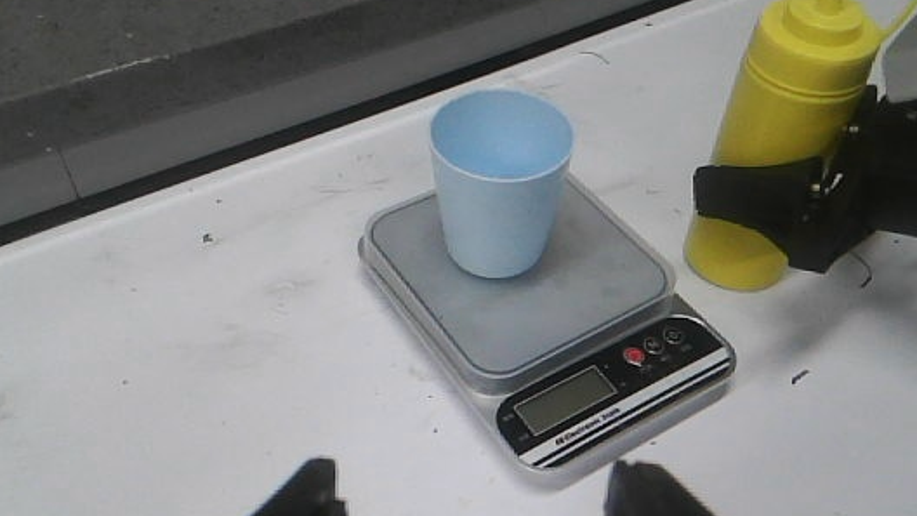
For the bottle at <817, 40> versus the cup at <499, 141> in the camera frame, the vertical direction is up.
The side of the image the cup at <499, 141> must move toward to reach the bottle at <817, 40> is the right.
